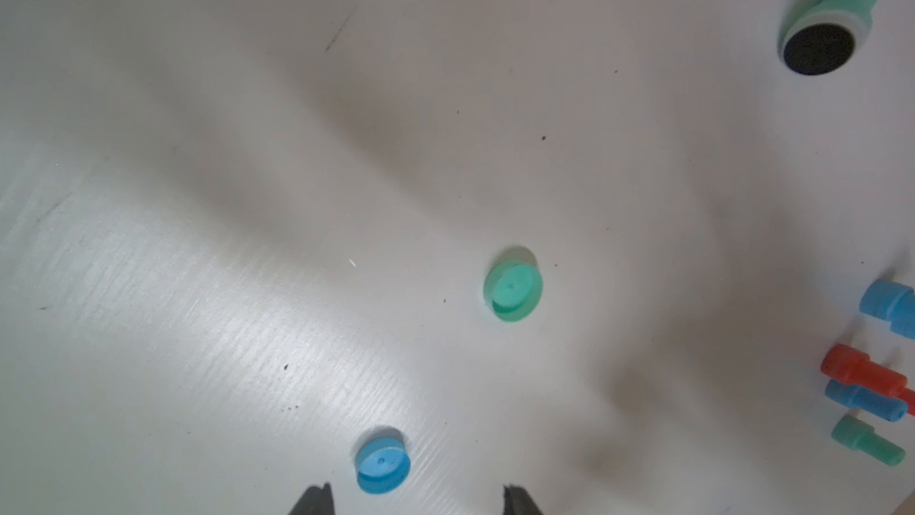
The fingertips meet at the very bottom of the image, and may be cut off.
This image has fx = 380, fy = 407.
The loose blue cap at (382, 470) lies to the gripper's left.
The fingertips would draw even with the loose blue cap at (382, 470) after a forward move of 6.9 cm.
My fingers reach the green cap at (511, 283) once I move 4.3 cm right, 1.1 cm up and 9.4 cm forward.
